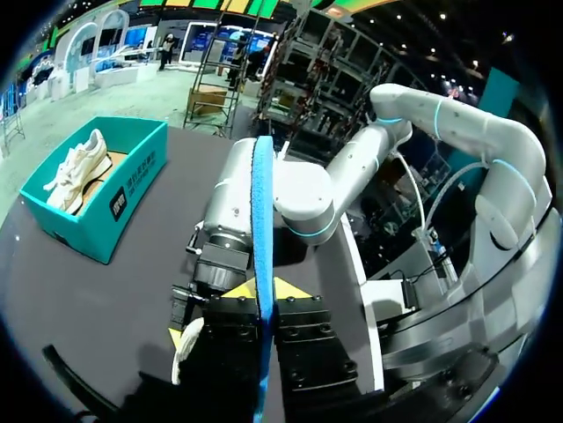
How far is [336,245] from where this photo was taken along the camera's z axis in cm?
53.1

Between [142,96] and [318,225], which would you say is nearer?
[318,225]

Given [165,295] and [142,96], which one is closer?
[165,295]

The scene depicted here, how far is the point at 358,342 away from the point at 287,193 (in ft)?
1.275

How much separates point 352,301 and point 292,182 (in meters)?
0.348

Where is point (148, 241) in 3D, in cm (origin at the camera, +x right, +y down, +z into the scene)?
(-27.1, 6.6, 32.7)

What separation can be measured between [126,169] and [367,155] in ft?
1.658

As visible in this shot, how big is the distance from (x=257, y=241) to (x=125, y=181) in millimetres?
367

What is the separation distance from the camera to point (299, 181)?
0.287 meters

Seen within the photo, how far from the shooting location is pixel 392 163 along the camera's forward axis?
3.035 m

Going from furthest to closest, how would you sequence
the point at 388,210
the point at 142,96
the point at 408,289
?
the point at 142,96
the point at 388,210
the point at 408,289

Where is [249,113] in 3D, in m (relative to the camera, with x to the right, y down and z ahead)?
(-0.493, -1.860, 3.186)

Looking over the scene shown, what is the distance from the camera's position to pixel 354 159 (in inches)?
14.00

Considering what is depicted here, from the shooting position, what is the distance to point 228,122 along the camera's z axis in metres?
2.617

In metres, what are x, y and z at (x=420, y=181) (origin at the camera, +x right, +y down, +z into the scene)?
(1.700, -0.341, 1.684)

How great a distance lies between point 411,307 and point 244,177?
3.526 ft

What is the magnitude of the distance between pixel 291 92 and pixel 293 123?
425 mm

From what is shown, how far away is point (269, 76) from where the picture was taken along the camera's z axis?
1662 mm

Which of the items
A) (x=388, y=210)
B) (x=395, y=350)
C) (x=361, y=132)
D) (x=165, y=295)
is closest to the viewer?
(x=165, y=295)

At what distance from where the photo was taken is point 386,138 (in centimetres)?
37.6

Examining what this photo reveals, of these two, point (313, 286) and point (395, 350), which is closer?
point (313, 286)

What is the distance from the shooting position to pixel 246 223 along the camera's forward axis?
0.267 meters

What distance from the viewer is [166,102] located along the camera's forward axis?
8.370 feet
